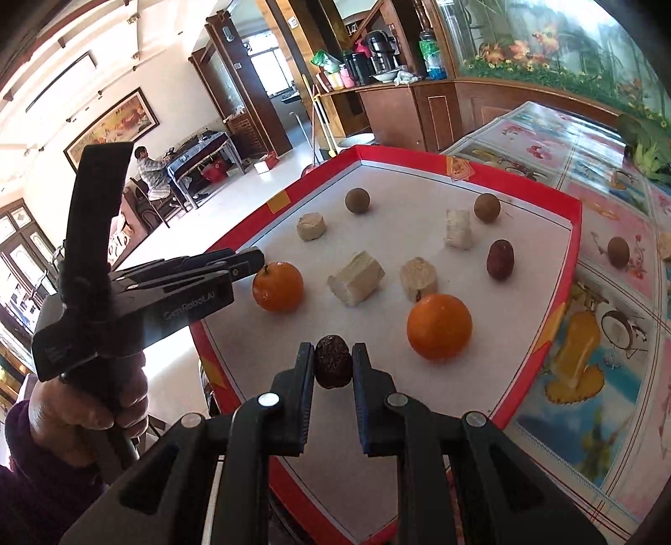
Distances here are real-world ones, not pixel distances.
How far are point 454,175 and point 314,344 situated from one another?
0.194 metres

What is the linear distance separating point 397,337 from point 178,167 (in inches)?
140.69

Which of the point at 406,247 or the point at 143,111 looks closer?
the point at 406,247

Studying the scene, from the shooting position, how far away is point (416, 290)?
0.140m

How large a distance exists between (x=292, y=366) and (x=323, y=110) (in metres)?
2.076

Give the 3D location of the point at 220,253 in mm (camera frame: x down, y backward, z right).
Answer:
(-25, -205, -96)

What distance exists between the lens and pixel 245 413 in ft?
0.227

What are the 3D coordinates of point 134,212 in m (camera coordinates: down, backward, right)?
(-1.066, -2.927, -2.977)

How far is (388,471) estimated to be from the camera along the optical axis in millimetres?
92

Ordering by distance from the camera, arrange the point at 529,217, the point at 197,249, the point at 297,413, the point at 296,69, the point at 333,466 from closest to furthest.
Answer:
the point at 297,413, the point at 333,466, the point at 529,217, the point at 296,69, the point at 197,249

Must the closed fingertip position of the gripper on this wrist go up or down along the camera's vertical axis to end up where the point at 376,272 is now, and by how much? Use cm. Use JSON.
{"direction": "up", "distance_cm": 4.3}

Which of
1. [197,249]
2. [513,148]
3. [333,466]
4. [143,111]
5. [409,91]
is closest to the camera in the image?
[333,466]

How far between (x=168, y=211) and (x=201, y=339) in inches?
152.39

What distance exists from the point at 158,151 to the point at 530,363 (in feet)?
16.371

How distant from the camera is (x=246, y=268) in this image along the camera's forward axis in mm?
181

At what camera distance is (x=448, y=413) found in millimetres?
101

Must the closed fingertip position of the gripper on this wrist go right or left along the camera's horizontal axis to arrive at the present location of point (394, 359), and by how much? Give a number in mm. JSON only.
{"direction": "right", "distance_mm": 31}

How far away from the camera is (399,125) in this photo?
1282 mm

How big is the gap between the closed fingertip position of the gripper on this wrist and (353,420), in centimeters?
3.5

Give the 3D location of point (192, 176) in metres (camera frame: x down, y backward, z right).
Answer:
(-1.562, -3.136, -2.049)

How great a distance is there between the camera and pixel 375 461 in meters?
0.098

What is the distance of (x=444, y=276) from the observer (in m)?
0.152

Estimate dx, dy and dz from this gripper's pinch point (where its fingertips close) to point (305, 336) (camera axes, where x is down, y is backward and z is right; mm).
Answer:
(-4, -27, -18)

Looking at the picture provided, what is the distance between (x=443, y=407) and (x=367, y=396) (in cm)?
5.0

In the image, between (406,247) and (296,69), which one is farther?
(296,69)

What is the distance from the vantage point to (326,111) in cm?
169.4
